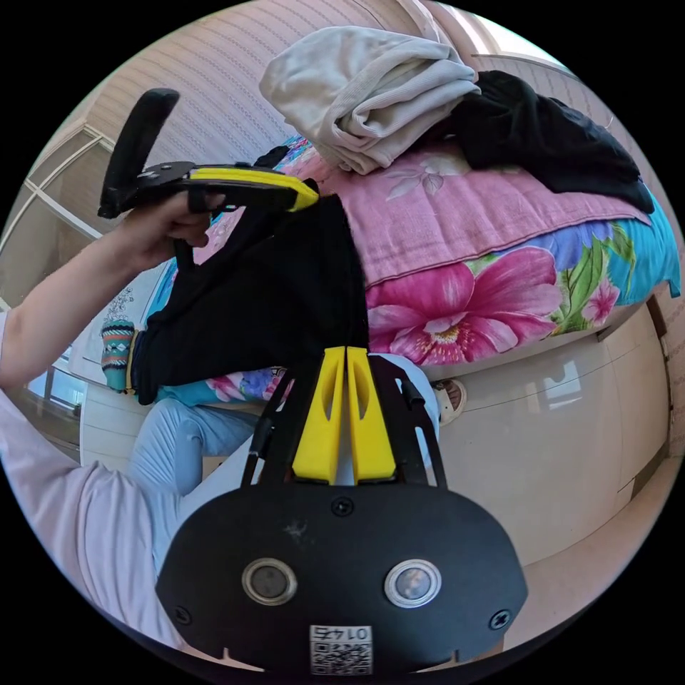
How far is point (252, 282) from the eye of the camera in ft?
1.174

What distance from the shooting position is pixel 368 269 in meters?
0.247

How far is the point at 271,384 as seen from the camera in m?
0.384

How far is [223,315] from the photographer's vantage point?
395 millimetres

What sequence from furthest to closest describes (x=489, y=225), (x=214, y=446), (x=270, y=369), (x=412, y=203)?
1. (x=214, y=446)
2. (x=270, y=369)
3. (x=412, y=203)
4. (x=489, y=225)

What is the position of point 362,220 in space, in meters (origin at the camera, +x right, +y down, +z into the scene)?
(0.027, -0.192, 0.262)

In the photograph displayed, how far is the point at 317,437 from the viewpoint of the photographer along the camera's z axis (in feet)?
0.225

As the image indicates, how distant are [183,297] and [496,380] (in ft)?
3.931

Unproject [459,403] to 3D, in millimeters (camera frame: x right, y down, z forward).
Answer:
(452, 212, 695)

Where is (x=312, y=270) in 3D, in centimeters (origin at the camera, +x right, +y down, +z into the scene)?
(-4.7, -11.5, 27.8)

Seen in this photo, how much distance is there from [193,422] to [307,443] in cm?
71.2

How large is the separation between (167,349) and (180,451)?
1.079ft

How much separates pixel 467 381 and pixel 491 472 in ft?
1.262

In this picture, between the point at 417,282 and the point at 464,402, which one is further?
the point at 464,402

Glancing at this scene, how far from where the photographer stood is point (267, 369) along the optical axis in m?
0.378

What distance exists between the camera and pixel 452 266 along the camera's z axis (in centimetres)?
20.7

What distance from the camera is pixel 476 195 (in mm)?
193

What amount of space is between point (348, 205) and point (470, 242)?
211mm

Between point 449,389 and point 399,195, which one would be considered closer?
point 399,195

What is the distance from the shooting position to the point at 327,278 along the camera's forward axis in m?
0.264

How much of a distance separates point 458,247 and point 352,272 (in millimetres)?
137

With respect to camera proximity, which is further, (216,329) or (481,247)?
(216,329)

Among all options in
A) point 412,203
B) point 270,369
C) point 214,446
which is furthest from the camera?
point 214,446
